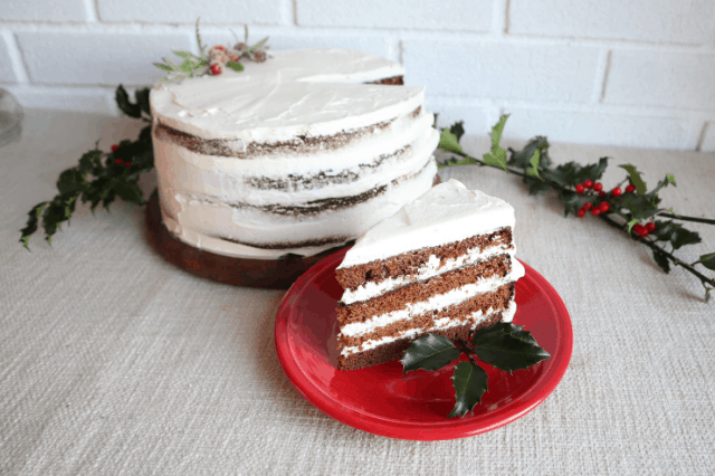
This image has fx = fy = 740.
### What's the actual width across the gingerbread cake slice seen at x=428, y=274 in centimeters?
Approximately 8.9cm

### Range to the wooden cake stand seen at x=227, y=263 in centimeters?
Approximately 54.5cm

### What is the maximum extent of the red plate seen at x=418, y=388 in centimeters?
Approximately 17.0cm

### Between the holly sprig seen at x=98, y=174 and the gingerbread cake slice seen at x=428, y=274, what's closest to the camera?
The gingerbread cake slice

